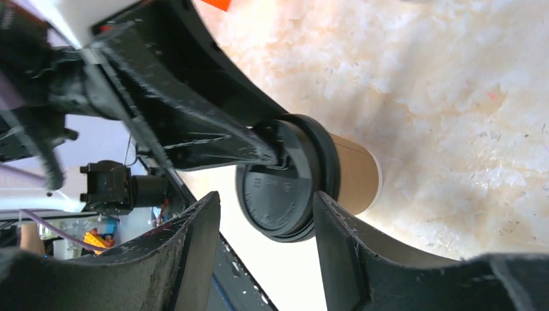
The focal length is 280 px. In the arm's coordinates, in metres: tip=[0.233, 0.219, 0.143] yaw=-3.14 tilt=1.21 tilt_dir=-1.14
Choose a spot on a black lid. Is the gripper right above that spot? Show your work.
Black lid: at (275, 189)
Where the gripper would land: (351, 197)
Error right in the picture ≈ -0.023 m
Error up in the picture ≈ 0.004 m
Picture right, in the arm's axes = (cos(yaw), sin(yaw)) = (cos(-3.14), sin(-3.14)) = (-1.000, -0.002)
Picture up, in the arm's axes = (-sin(yaw), cos(yaw)) = (0.002, -1.000)
Move = error right × picture right + error up × picture up = -0.023 × (-1.000, -0.002) + 0.004 × (0.002, -1.000) = (0.023, -0.004) m
Goal = tip + move = (0.233, 0.219) + (0.023, -0.004) = (0.256, 0.215) m
Length of the move = √(0.023² + (-0.004)²) = 0.023 m
Lined up (within 0.02 m)? 0.023 ≥ 0.02, so no
